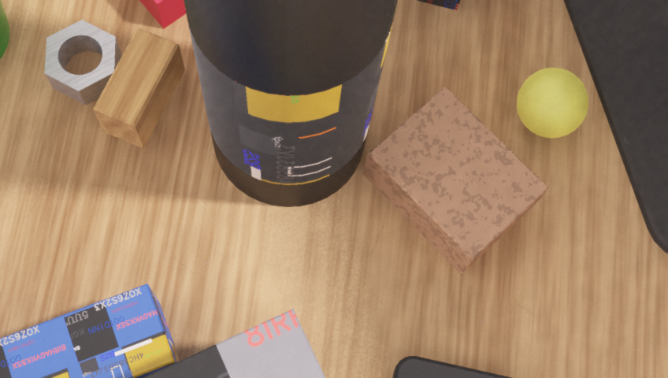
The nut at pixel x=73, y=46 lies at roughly 54.2cm from the camera.
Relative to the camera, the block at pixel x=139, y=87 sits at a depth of 50.8cm.
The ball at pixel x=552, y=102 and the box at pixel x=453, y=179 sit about 7.2cm from each other.
